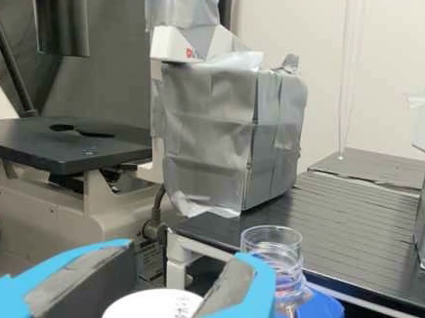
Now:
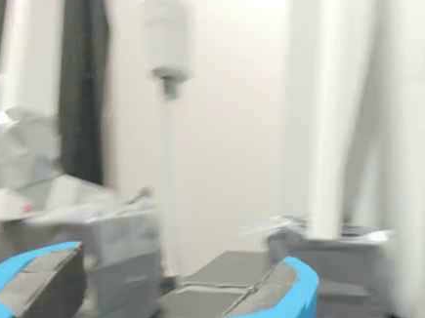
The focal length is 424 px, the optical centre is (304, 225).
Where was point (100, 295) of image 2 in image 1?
[253, 153]
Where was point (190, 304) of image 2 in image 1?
[322, 187]
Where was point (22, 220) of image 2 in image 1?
[186, 65]
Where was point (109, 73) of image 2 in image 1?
out of view
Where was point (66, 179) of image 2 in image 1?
[224, 29]
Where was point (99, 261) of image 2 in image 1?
[255, 118]
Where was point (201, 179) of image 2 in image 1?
[321, 75]
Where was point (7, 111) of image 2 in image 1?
out of view
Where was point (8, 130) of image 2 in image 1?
out of view
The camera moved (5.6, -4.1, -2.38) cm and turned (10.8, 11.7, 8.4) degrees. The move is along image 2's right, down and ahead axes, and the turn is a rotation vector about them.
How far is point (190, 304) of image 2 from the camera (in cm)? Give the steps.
In image 1: (322, 187)
Lens distortion: small
Corrected for the turn = (322, 187) rotated by (-10.8, -11.7, -8.4) degrees = (235, 271)
Parallax in x = 235 - 190 = 45 px
Pixels from centre = 235 - 304 = -69 px
Depth = (focal length · move right - pixels from centre · move ahead) / parallax = (424 · 5.6 - (-69) · (-2.38)) / 45 = (2374.4 - 164.22) / 45 = 2210.18 / 45 = 49.1 cm
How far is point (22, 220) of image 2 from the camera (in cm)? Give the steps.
In image 1: (186, 65)
Lens distortion: too large to triangulate
Depth by eye ≈ 35.8 cm
